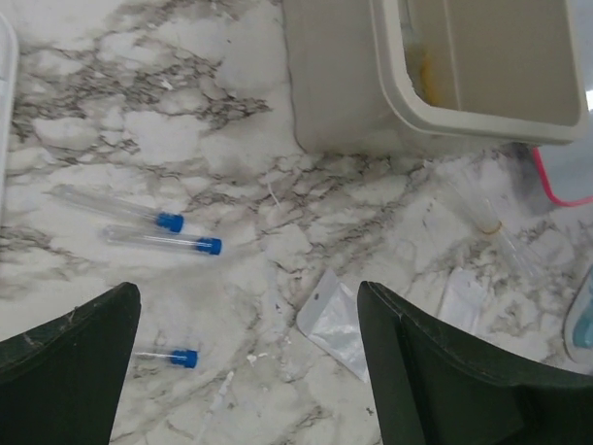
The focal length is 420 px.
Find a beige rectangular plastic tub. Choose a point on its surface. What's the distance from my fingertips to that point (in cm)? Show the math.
Where the fingertips would meet: pixel (250, 291), depth ≈ 14.9 cm
Beige rectangular plastic tub: pixel (491, 63), depth ≈ 39.1 cm
Ahead = object depth - fingertip depth = 39.1 - 14.9 = 24.2 cm
Right of the fingertips ≈ 21.5 cm
Down from the fingertips ≈ -18.3 cm
Distance = √(ahead² + right² + down²) = √(24.2² + 21.5² + (-18.3)²) = 37.2 cm
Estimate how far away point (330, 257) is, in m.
0.378
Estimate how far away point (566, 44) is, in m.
0.335
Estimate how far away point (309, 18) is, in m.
0.332
